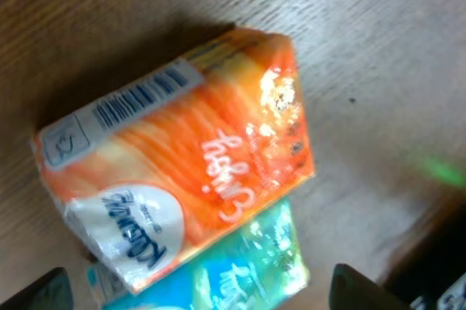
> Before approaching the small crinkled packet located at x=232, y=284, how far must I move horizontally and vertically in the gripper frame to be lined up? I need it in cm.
The sideways and vertical offset from the gripper's axis to the small crinkled packet located at x=232, y=284 is 1.2 cm to the right and 2.7 cm down.
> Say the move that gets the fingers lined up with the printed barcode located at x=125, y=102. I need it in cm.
Correction is 2.0 cm to the left and 4.3 cm up.
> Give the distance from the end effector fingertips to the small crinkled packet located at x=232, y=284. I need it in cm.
Approximately 3.9 cm.
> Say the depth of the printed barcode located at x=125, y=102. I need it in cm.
The printed barcode located at x=125, y=102 sits about 9.6 cm away.
